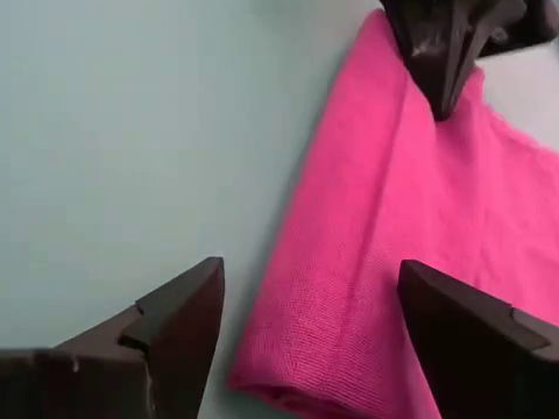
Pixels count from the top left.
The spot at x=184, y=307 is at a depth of 0.074 m.
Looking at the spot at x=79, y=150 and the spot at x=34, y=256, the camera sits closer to the spot at x=34, y=256.
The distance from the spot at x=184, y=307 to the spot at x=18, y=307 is 0.052 m.
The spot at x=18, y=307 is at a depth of 0.093 m.
